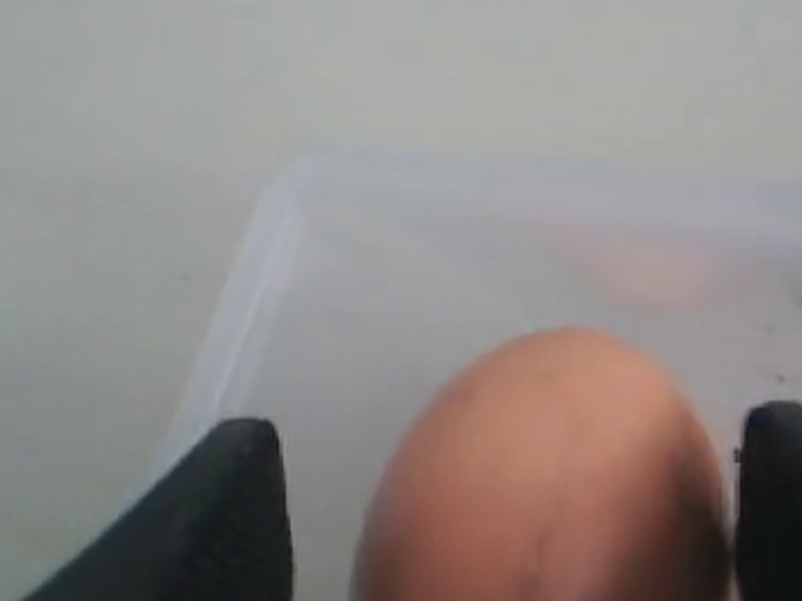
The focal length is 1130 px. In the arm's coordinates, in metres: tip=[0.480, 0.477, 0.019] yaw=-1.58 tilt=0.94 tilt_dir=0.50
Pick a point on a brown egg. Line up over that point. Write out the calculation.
Brown egg: at (540, 590)
Going straight down, the gripper lands at: (508, 499)
Gap right in the picture ≈ 0.009 m
Gap up in the picture ≈ -0.010 m
Picture right, in the arm's axes = (cos(yaw), sin(yaw)) = (cos(-1.58), sin(-1.58)) = (-0.009, -1.000)
Picture up, in the arm's axes = (-sin(yaw), cos(yaw)) = (1.000, -0.009)
Move = gap right * picture right + gap up * picture up = 0.009 * (-0.009, -1.000) + (-0.010) * (1.000, -0.009) = (-0.010, -0.009) m
Goal = tip + move = (0.480, 0.477) + (-0.010, -0.009) = (0.470, 0.468) m
Length of the move = sqrt((-0.010)^2 + (-0.009)^2) = 0.013 m
Lined up to begin with (within 0.02 m)? 0.013 < 0.02, so yes
